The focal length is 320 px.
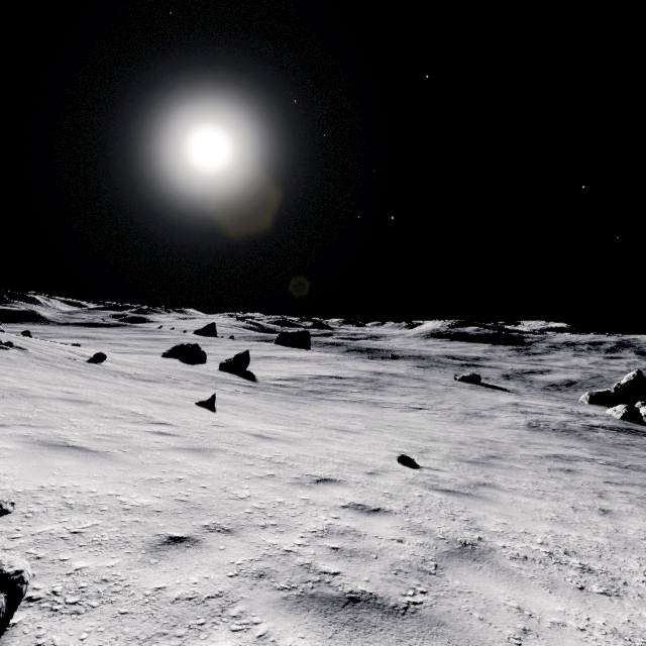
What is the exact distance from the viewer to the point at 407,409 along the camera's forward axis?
20.1 meters

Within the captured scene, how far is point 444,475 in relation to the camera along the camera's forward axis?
7035 mm

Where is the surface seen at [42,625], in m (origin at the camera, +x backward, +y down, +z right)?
(-1.50, 1.40, -1.30)

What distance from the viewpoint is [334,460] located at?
21.4 feet

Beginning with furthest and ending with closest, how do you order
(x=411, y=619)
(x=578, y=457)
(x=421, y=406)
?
(x=421, y=406)
(x=578, y=457)
(x=411, y=619)

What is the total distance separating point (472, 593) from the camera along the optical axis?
2590 mm

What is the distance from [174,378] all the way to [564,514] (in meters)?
18.1

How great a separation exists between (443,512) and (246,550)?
10.1 ft

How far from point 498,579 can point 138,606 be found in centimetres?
289

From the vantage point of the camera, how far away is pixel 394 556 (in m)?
2.95

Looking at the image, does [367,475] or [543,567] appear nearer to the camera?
[543,567]

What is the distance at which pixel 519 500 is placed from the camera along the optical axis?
237 inches

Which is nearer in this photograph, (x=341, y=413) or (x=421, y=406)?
(x=341, y=413)

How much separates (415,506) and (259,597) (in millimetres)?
3115

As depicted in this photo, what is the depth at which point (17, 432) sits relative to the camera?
4414 mm

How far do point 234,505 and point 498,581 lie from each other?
2558 millimetres

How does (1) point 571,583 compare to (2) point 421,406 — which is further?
(2) point 421,406

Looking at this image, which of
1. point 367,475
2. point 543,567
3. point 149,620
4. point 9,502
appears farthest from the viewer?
point 367,475

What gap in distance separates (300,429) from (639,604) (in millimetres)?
8235

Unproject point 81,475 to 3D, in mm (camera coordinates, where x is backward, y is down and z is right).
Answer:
(-3344, 1583, -2503)

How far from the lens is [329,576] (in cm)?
241

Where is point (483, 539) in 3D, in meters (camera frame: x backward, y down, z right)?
(-3.75, 2.51, 1.87)

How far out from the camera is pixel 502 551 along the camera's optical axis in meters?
3.50
